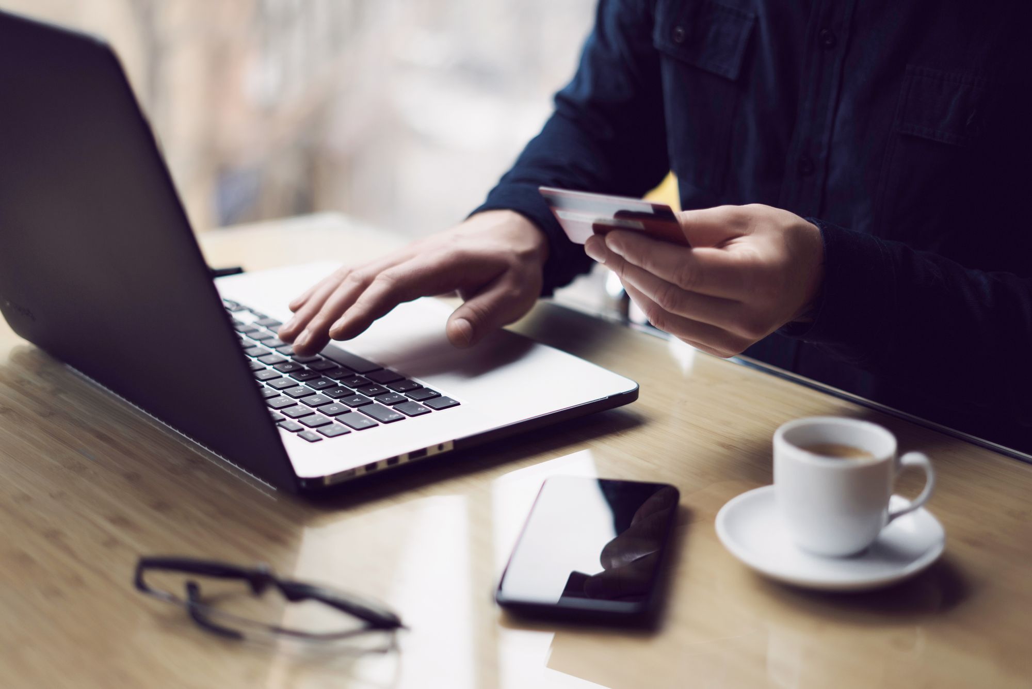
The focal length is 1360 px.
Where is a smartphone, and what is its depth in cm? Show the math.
Location: (591, 551)
Endpoints: (498, 603), (678, 499)
Apparent size = sqrt((678 - 498)^2 + (603 - 499)^2) = 208 px
Real size: about 10.4 cm
Distance from the camera = focal length * real size / apparent size = 1360 * 10.4 / 208 = 68.0 cm
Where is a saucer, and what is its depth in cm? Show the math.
Location: (825, 573)
Endpoints: (716, 533), (937, 558)
Apparent size = sqrt((937 - 716)^2 + (558 - 533)^2) = 222 px
Real size: about 11.1 cm
Distance from the camera = focal length * real size / apparent size = 1360 * 11.1 / 222 = 68.0 cm
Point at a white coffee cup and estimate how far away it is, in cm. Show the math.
Location: (840, 483)
Endpoints: (774, 483), (933, 483)
Apparent size = 933 - 774 = 159 px
Real size: about 7.7 cm
Distance from the camera = focal length * real size / apparent size = 1360 * 7.7 / 159 = 65.9 cm
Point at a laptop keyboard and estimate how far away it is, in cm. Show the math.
Location: (326, 384)
Endpoints: (243, 353), (458, 404)
Apparent size = sqrt((458 - 243)^2 + (404 - 353)^2) = 221 px
Real size: about 13.8 cm
Distance from the camera = focal length * real size / apparent size = 1360 * 13.8 / 221 = 84.9 cm
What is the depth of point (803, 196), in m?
1.15
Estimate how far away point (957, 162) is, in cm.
104.4
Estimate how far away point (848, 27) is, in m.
1.06
